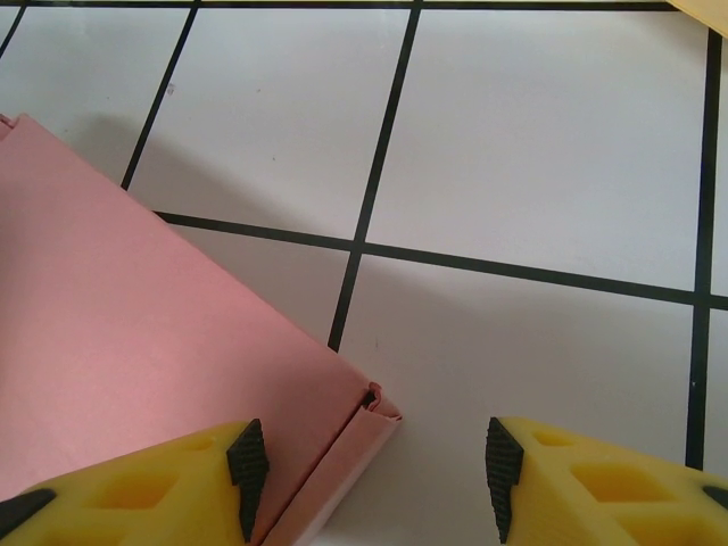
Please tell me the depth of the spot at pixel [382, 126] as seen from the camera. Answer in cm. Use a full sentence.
The camera is separated from the spot at pixel [382, 126] by 15.9 centimeters.
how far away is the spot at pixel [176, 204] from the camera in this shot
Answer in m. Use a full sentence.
The spot at pixel [176, 204] is at a depth of 0.168 meters.
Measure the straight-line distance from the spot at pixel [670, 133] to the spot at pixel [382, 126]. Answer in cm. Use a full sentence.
In the real scene, the spot at pixel [670, 133] and the spot at pixel [382, 126] are separated by 9.1 centimeters, point to point.
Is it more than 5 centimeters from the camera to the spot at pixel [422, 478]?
yes
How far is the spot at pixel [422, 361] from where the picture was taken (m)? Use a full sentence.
The spot at pixel [422, 361] has a depth from the camera of 0.133 meters.
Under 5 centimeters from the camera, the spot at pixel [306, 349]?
no
